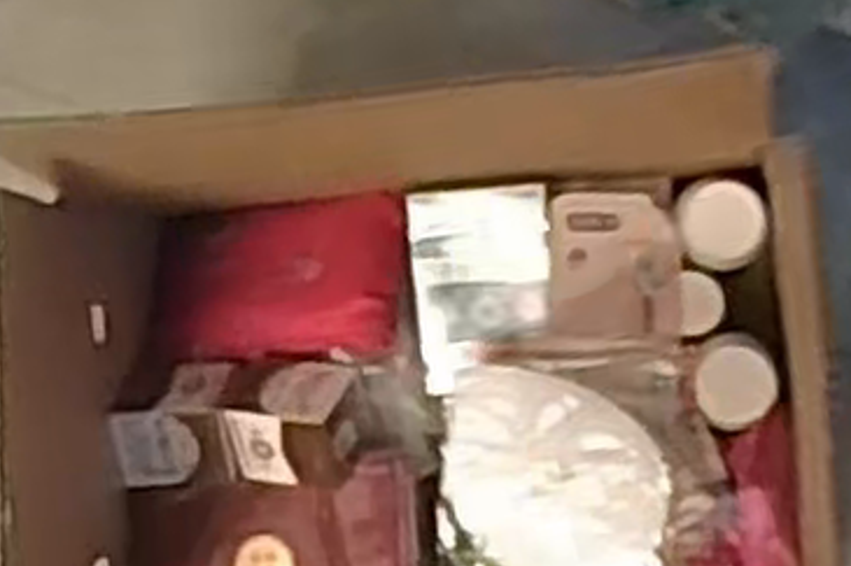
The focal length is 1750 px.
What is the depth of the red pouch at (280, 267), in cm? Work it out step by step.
Edge pixels: (156, 278), (407, 275)
True size ≈ 13.6 cm
Size in the image = sqrt((407 - 156)^2 + (278 - 275)^2) = 251 px
Depth = focal length * true size / size in the image = 1750 * 13.6 / 251 = 94.8 cm
